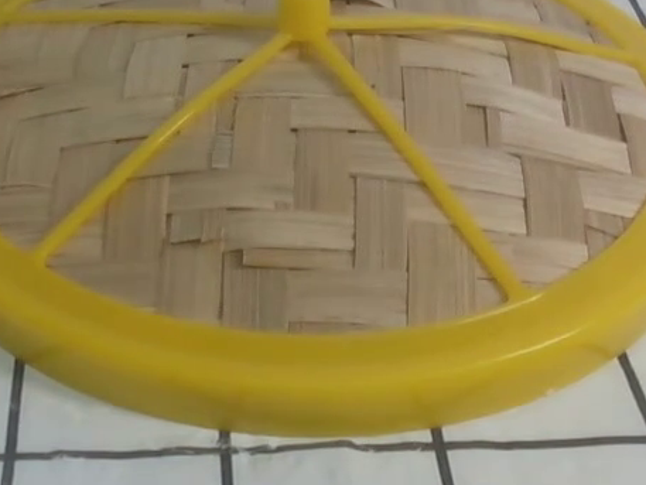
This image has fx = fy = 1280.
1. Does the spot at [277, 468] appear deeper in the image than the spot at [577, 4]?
no
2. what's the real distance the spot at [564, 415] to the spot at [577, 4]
15.0 centimeters
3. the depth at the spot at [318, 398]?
28.1 centimeters
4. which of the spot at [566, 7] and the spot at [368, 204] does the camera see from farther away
the spot at [566, 7]
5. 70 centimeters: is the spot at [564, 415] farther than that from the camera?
no
